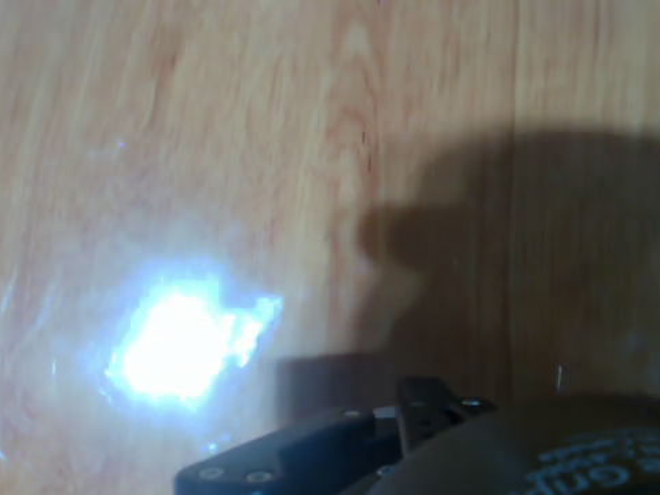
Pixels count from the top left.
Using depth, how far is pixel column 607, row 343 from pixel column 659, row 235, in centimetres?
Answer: Approximately 5.3 centimetres
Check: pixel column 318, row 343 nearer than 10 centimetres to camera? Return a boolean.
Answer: False
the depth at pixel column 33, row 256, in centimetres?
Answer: Approximately 24.9 centimetres
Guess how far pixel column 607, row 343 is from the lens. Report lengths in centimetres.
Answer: Approximately 27.0 centimetres
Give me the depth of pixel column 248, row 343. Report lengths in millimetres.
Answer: Approximately 255 millimetres
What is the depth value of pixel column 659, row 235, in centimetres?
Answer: Approximately 27.6 centimetres
